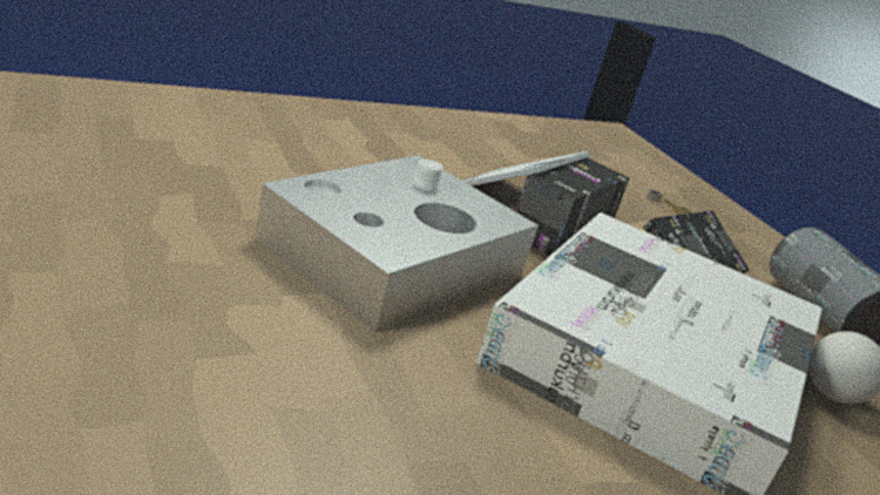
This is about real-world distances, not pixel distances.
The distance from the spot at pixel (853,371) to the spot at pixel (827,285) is 14.3 centimetres.
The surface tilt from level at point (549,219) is 90°.
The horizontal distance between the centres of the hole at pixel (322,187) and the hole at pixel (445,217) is 10.3 centimetres.
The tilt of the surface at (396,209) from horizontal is 0°.
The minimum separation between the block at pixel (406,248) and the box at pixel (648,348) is 3.0 centimetres.
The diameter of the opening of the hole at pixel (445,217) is 5.3 centimetres.
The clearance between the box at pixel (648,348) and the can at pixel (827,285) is 5.4 centimetres.
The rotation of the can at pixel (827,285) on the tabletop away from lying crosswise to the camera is 77°.
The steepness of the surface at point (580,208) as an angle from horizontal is 90°.
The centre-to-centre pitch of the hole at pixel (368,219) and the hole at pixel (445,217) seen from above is 6.9 centimetres.
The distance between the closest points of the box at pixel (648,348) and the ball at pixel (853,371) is 0.5 centimetres.
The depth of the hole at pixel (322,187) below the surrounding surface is 0.5 centimetres.
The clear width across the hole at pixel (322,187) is 3.0 centimetres.
